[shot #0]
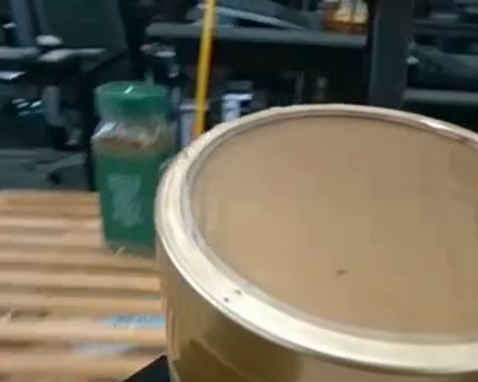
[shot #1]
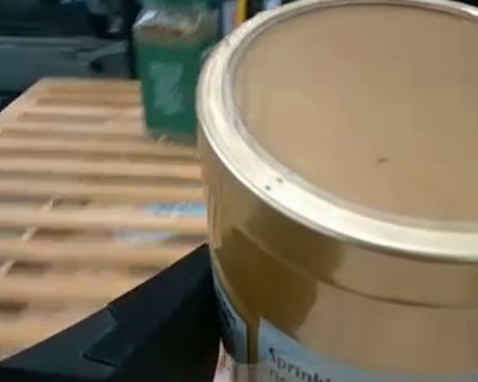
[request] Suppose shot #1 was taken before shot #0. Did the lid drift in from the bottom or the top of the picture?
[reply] the top
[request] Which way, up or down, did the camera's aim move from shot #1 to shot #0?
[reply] up
